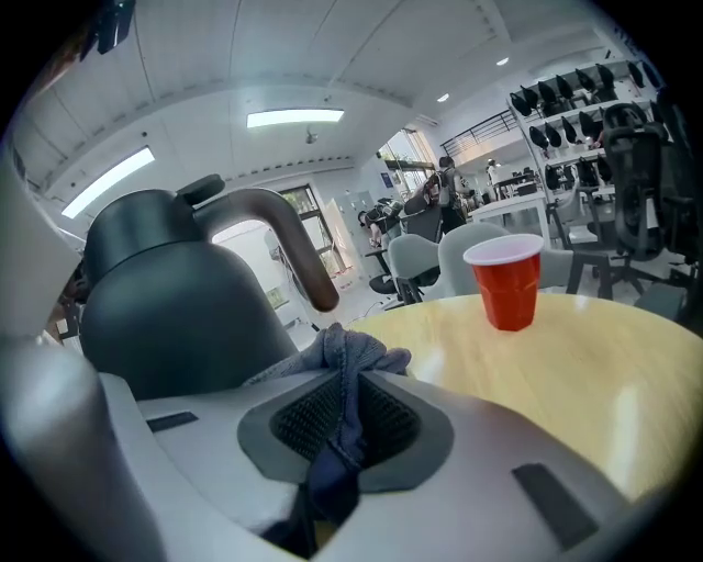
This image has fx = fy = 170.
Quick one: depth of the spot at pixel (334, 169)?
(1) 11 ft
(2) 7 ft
1
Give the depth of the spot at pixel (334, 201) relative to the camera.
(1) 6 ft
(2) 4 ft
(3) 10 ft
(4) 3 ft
3
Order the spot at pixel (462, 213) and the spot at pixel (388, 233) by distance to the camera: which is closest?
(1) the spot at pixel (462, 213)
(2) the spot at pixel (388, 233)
1
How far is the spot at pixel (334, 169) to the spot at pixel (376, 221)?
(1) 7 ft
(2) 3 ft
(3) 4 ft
1
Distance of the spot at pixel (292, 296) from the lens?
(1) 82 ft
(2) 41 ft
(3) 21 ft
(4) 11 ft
4
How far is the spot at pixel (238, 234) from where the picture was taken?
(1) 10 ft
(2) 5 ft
1
